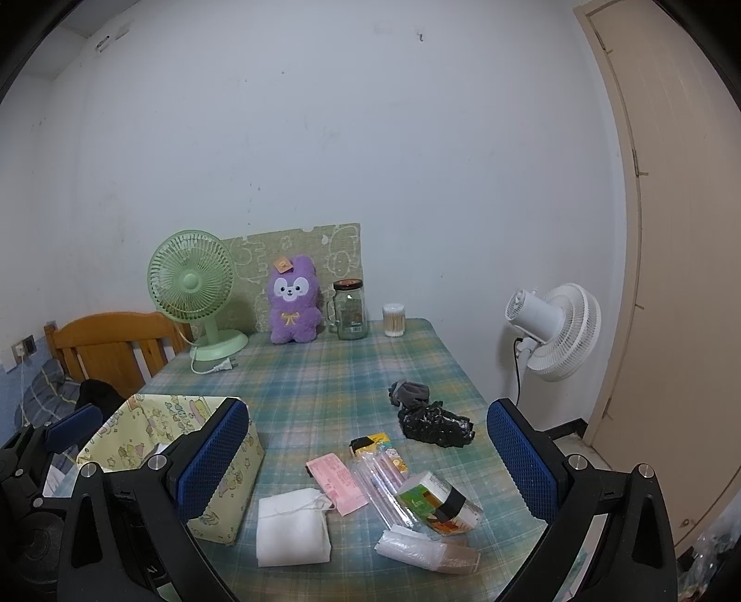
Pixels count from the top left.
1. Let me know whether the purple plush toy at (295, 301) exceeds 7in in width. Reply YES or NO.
NO.
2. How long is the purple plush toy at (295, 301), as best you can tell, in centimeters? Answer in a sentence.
End to end, the purple plush toy at (295, 301) spans about 22.0cm.
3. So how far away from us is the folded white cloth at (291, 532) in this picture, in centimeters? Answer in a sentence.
The distance from the camera to the folded white cloth at (291, 532) is 20.8cm.
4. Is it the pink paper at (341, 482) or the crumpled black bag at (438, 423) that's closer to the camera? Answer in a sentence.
Between the pink paper at (341, 482) and the crumpled black bag at (438, 423), the one closer to the camera is the pink paper.
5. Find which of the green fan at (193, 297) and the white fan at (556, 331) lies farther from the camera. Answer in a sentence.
In this photo, of the green fan at (193, 297) and the white fan at (556, 331), the more distant one is the white fan.
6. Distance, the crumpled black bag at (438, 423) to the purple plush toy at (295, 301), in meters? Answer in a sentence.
The actual distance between the crumpled black bag at (438, 423) and the purple plush toy at (295, 301) is close to 0.472m.
